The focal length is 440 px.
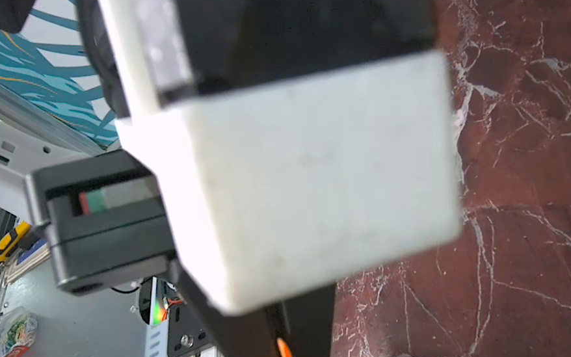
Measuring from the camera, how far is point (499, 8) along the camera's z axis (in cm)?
39.3

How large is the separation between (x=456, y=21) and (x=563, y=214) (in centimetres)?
21.4

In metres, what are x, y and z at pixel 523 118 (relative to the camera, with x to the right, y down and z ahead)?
(0.182, -0.042, 0.329)

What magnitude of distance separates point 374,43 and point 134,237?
0.082 m

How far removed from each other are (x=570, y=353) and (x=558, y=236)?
0.071m

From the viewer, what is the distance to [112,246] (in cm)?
10.7

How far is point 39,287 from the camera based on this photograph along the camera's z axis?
2.382 ft

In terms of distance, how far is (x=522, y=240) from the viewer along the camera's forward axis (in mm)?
287

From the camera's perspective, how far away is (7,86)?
70.3cm

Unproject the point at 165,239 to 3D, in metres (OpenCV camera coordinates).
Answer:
(-0.029, 0.014, 0.109)

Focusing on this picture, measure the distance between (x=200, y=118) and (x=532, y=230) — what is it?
0.303m

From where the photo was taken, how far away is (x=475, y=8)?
41.2cm

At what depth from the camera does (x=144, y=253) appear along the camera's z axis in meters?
0.107

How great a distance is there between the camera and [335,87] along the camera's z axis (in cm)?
4.4

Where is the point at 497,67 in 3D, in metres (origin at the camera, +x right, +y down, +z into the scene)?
(0.177, -0.084, 0.366)

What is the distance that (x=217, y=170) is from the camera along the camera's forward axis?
0.140ft

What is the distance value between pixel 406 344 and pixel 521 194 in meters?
0.130

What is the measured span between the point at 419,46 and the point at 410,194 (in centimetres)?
1.4
